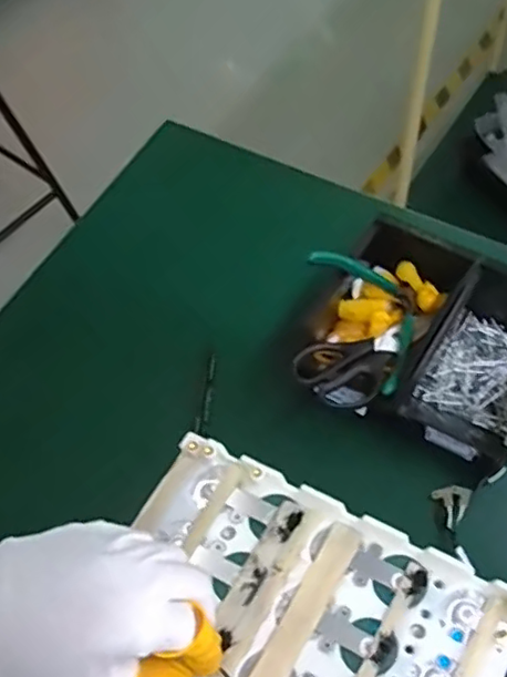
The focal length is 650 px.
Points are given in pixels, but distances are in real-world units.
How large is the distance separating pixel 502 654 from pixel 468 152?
1.602 meters

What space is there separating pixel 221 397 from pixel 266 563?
0.853 feet

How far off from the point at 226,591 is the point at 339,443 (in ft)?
0.794

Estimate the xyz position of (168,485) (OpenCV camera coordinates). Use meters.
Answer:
(-0.053, 0.095, 0.415)

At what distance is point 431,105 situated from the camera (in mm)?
2280

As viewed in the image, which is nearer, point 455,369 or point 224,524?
point 224,524

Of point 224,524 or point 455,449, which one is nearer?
point 224,524

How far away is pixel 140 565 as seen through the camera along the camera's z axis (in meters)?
0.313

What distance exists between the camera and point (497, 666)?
0.332m

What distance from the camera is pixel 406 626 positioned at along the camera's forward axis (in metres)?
0.352

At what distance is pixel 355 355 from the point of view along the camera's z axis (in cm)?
58.8

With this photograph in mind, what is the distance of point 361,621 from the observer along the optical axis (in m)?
0.354

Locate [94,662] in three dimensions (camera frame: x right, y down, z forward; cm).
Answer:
(-7.2, 14.6, 28.4)

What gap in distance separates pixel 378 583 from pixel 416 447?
0.215m

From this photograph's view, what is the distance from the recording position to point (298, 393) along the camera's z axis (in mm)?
610

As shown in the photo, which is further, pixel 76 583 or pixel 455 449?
pixel 455 449

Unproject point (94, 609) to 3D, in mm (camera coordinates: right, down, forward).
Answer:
(-72, 123, 289)

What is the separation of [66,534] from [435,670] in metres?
0.214

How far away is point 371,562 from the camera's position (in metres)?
0.372

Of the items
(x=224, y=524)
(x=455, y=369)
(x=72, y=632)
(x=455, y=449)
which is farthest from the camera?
(x=455, y=369)

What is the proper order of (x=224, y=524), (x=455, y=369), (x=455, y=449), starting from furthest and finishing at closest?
1. (x=455, y=369)
2. (x=455, y=449)
3. (x=224, y=524)

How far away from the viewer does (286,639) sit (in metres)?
0.349

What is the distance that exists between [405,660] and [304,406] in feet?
0.962
